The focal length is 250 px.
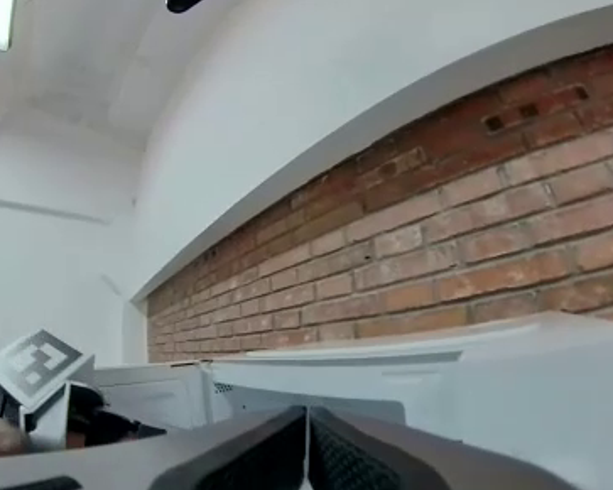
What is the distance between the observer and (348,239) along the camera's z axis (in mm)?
618

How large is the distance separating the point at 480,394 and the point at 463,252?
401 millimetres

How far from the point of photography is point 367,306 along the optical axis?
0.540 metres

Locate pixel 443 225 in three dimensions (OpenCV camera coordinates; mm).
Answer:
(264, -42, 465)

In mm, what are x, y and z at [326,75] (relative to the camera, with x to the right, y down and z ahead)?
(50, -424, 591)

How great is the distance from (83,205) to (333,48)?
2.406 meters

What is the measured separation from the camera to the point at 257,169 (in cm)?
71.2

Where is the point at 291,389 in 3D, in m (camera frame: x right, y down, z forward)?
(-0.013, 0.125, 0.200)

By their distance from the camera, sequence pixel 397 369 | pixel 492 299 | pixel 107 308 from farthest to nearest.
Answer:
pixel 107 308
pixel 492 299
pixel 397 369

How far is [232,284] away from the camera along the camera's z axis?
3.156ft

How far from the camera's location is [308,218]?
2.409 ft

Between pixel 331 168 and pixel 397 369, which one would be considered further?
pixel 331 168

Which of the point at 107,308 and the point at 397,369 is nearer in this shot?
the point at 397,369

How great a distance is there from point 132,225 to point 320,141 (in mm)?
2246

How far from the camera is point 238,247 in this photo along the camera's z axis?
97.6cm

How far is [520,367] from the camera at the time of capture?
0.262 ft

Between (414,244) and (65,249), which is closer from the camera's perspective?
(414,244)

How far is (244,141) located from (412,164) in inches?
21.22

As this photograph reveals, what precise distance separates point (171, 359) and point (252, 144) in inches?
52.01

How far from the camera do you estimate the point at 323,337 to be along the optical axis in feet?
1.991

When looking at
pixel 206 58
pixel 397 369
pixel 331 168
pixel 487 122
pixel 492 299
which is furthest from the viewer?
pixel 206 58

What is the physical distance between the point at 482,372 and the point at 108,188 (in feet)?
9.367

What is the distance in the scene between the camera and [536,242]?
13.52 inches
